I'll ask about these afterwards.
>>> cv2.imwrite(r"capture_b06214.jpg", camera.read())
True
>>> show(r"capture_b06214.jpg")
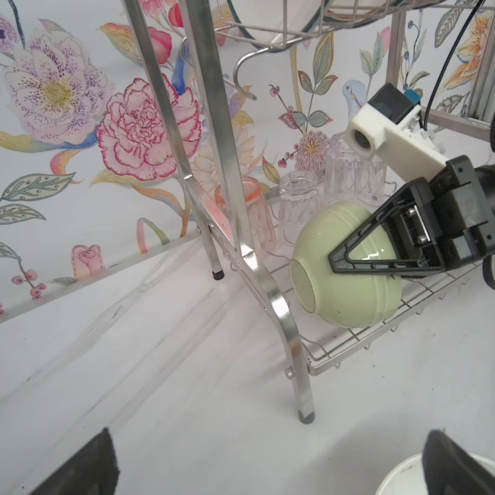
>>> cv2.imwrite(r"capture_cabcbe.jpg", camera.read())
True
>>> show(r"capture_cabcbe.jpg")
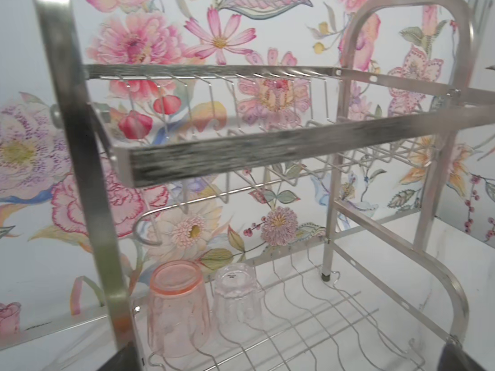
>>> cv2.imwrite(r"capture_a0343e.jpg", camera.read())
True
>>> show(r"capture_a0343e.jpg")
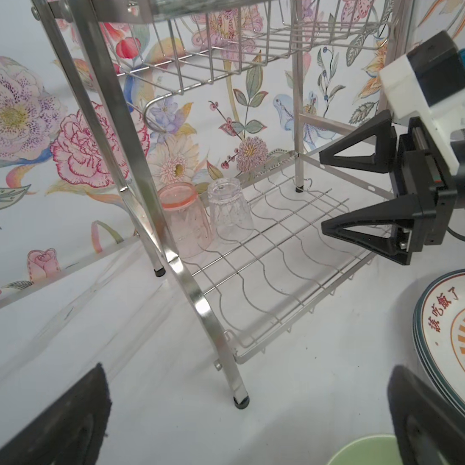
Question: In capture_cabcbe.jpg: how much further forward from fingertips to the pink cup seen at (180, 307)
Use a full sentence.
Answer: Depth-wise, along the approach, the pink cup seen at (180, 307) lies in front of the fingers by 18.3 cm.

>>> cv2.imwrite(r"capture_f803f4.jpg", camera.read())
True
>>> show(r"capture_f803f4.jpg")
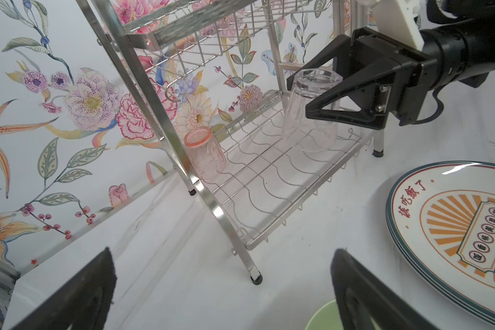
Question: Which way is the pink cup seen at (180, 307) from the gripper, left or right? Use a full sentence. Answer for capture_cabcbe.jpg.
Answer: To center on the pink cup seen at (180, 307), the arm must translate left.

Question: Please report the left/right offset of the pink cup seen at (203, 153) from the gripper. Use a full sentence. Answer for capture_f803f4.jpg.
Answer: To line the gripper up with the pink cup seen at (203, 153), it needs to move 3.2 cm left.

